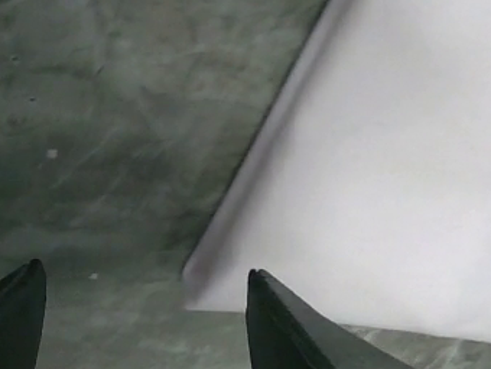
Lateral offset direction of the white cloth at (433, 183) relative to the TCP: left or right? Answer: right
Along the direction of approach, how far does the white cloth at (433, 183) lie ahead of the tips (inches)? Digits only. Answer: 2.1
